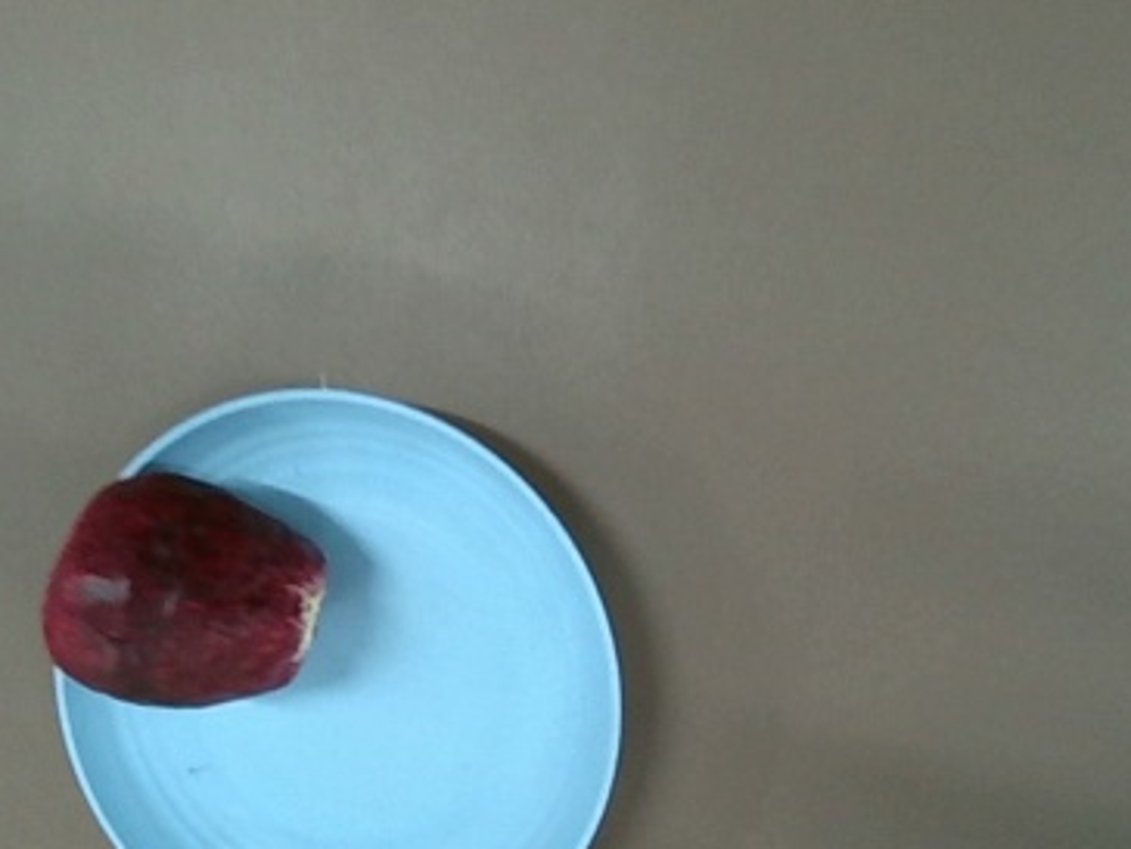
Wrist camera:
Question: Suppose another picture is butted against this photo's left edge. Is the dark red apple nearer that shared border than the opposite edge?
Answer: yes

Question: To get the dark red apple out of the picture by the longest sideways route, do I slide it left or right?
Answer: right

